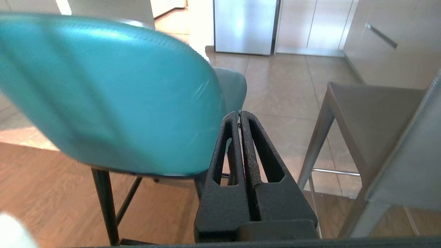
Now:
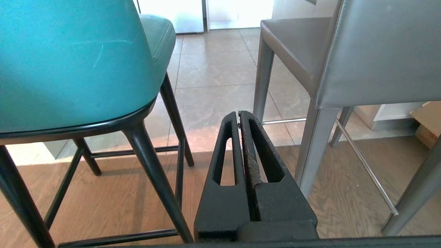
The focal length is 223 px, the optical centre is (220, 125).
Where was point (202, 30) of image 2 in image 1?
[268, 53]
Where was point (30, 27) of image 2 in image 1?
[157, 126]
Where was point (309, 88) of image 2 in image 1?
[363, 178]
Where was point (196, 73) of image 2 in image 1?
[255, 98]
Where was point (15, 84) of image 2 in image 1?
[135, 150]
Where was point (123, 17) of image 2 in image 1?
[215, 116]
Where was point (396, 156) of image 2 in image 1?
out of view
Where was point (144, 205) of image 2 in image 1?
[189, 220]
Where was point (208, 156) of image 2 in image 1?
hidden
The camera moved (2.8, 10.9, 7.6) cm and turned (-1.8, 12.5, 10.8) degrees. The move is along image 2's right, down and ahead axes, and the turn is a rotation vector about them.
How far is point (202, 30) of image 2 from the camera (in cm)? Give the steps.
Same point in image 1: (268, 53)
Lens distortion: small
Corrected for the turn = (268, 53) rotated by (1.8, -12.5, -10.8) degrees = (204, 43)
Shift in y = 43 − 30 = 13 px
Pixels from centre = 43 − 125 = -82 px
Depth = (focal length × move down − pixels from centre × move ahead) / shift = (223 × 10.9 − (-82) × 7.6) / 13 = (2430.7 − (-623.2)) / 13 = 3053.9 / 13 = 234.9 cm
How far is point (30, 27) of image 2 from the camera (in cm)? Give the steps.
Same point in image 1: (157, 126)
Lens distortion: small
Corrected for the turn = (157, 126) rotated by (1.8, -12.5, -10.8) degrees = (101, 137)
Shift in y = 137 − 27 = 110 px
Pixels from centre = 137 − 125 = 12 px
Depth = (focal length × move down − pixels from centre × move ahead) / shift = (223 × 10.9 − 12 × 7.6) / 110 = (2430.7 − 91.2) / 110 = 2339.5 / 110 = 21.3 cm
